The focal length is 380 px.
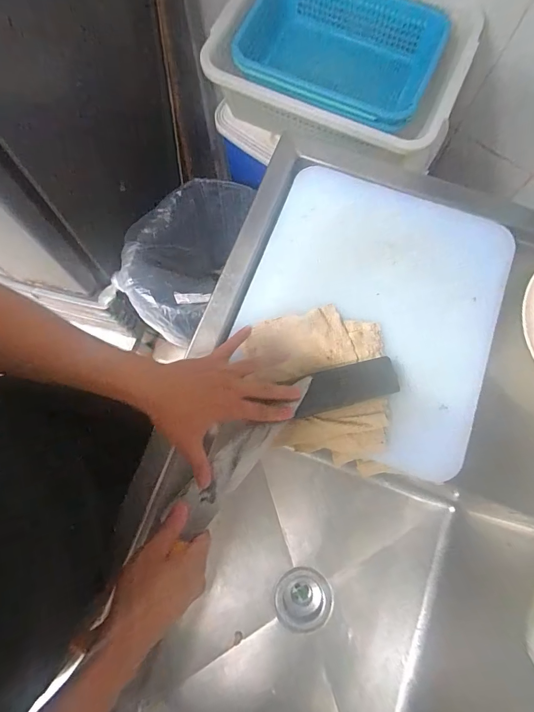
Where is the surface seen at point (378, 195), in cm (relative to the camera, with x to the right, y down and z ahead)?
(16.7, -23.9, 56.3)

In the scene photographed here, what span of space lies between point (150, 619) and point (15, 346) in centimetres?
29.2

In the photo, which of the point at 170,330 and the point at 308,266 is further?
the point at 170,330

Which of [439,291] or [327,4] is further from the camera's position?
[327,4]

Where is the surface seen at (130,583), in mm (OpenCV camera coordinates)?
(-137, 229, 380)

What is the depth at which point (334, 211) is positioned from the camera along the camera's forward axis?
22.00 inches

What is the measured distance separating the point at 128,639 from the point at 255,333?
1.173 feet

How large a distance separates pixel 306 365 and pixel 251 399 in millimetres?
102

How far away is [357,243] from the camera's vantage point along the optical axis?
0.555 metres

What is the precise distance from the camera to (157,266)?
3.130 ft

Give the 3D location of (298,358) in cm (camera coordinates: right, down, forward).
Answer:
(4.2, 0.4, 50.5)

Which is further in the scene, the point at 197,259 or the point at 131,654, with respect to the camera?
the point at 197,259

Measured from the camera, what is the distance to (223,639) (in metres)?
0.782

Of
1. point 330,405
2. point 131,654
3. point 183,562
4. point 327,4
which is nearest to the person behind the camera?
point 131,654

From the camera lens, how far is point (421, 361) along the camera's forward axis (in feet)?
1.714

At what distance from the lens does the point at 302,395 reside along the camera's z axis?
1.559 feet

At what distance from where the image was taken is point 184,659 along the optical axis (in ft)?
2.453

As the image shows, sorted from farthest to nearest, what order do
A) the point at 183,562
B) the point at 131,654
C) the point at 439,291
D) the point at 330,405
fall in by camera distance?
the point at 439,291 → the point at 330,405 → the point at 183,562 → the point at 131,654

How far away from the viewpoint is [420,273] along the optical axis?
54.4 centimetres

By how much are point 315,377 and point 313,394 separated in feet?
0.075

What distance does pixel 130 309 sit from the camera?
1.062 m

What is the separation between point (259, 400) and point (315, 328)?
137mm

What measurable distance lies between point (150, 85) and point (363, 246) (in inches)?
26.47
